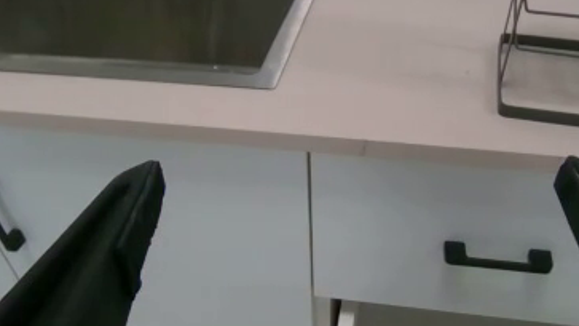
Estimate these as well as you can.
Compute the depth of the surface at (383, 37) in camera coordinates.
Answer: 59.3 cm
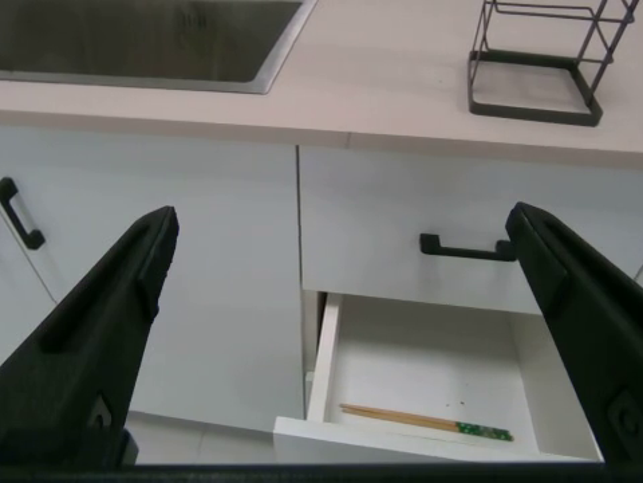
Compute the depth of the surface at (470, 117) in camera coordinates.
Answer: 42.4 cm
